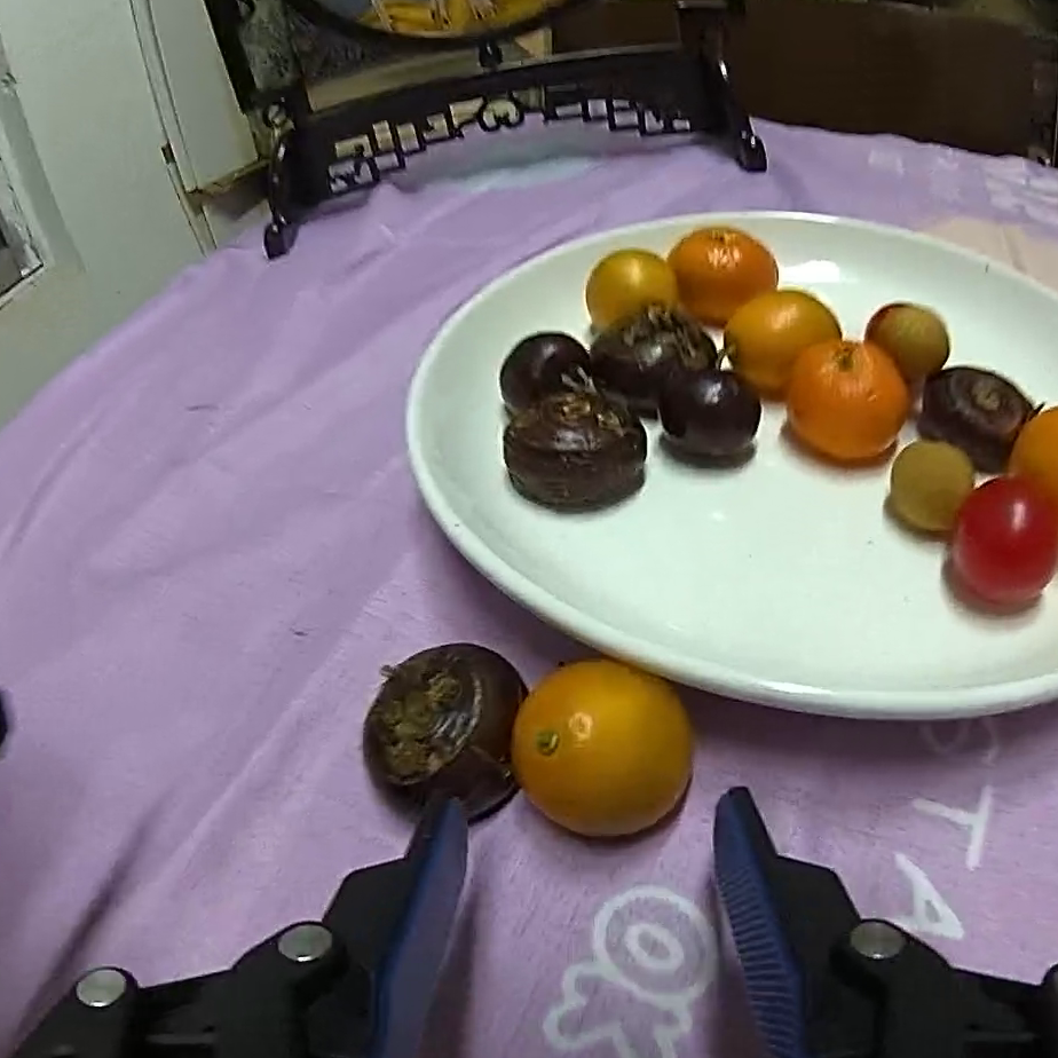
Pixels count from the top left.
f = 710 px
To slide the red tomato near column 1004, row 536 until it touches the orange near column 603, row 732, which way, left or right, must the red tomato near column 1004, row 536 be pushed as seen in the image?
left

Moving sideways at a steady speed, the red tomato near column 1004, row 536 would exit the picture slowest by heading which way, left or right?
left

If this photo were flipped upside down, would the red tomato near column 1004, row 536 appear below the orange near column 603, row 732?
yes

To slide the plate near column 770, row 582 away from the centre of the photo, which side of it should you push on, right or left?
left

